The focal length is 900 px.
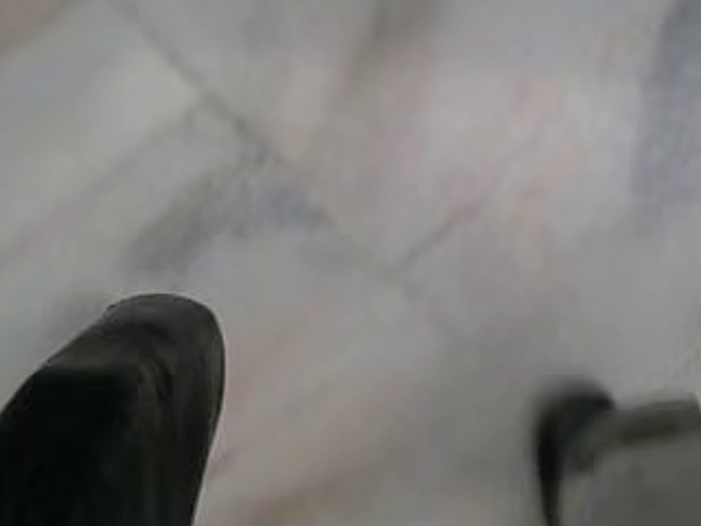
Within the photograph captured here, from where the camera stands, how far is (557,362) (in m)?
0.61

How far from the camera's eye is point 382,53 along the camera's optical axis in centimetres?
62.1

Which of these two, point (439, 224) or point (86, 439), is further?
point (439, 224)

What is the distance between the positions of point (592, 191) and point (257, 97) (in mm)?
242

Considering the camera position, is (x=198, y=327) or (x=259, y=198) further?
(x=259, y=198)

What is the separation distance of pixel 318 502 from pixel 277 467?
0.127ft

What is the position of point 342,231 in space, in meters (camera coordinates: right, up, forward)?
(-0.004, 0.022, 0.629)

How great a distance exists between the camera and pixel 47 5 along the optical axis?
65.1 centimetres

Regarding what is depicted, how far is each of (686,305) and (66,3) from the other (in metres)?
0.48

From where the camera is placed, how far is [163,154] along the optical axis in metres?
0.64

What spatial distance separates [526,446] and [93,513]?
1.913 ft

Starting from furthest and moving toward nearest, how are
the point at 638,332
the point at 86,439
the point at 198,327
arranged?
the point at 638,332, the point at 198,327, the point at 86,439

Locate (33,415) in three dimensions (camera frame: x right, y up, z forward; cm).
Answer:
(-2.4, -1.2, 7.1)

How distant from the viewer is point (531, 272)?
61.3 centimetres

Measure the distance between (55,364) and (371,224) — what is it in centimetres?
54.9

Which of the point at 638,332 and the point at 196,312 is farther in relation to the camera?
the point at 638,332

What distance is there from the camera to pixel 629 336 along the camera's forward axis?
607mm

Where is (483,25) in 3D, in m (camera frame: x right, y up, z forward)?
(0.092, 0.164, 0.611)

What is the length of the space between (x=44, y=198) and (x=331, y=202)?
20.7 cm

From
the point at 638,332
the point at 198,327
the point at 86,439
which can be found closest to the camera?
the point at 86,439

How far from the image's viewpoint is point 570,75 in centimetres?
60.5

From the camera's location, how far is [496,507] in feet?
2.04

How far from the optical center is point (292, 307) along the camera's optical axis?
63.6cm
